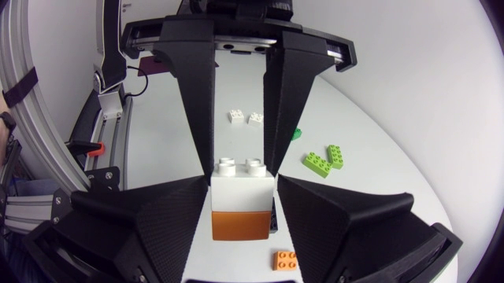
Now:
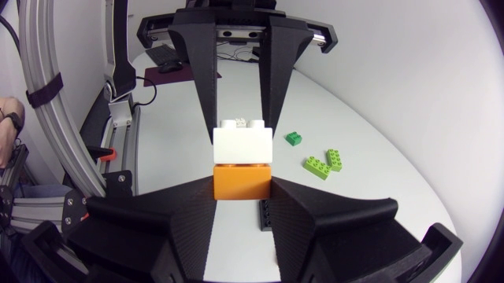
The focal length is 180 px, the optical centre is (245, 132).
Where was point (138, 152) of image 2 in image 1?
[128, 146]
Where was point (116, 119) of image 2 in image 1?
[106, 111]
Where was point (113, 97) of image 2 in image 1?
[102, 89]
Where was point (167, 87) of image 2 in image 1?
[160, 77]
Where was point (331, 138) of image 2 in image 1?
[333, 133]
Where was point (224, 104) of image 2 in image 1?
[220, 95]
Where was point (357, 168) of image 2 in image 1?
[358, 166]
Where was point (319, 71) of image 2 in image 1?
hidden
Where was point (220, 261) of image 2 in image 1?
[211, 265]
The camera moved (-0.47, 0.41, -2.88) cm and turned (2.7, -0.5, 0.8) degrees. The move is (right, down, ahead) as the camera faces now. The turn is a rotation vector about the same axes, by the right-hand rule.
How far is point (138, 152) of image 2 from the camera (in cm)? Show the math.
Match in image 1: (128, 146)
Lens distortion: too large to triangulate
Depth ≈ 36.7 cm
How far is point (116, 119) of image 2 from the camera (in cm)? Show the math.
Match in image 1: (106, 111)
Lens distortion: too large to triangulate
Depth ≈ 37.2 cm
